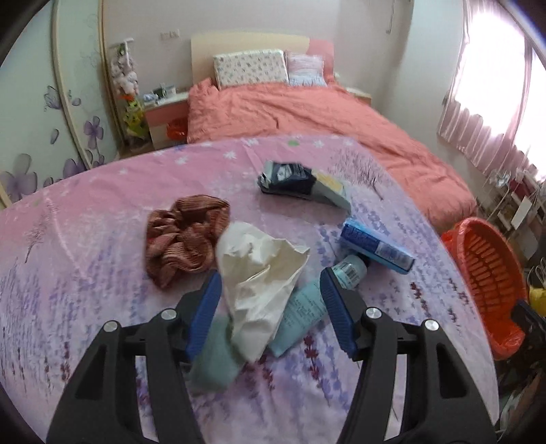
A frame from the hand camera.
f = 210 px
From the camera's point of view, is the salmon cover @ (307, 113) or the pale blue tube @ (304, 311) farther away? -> The salmon cover, I'd say.
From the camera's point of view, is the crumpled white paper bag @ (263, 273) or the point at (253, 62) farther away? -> The point at (253, 62), I'd say.
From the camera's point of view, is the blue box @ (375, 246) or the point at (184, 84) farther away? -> The point at (184, 84), I'd say.
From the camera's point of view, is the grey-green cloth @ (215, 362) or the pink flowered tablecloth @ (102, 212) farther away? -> The pink flowered tablecloth, I'd say.
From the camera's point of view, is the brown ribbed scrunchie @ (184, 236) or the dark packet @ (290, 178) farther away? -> The dark packet, I'd say.
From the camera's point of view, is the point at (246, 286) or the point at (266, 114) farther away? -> The point at (266, 114), I'd say.
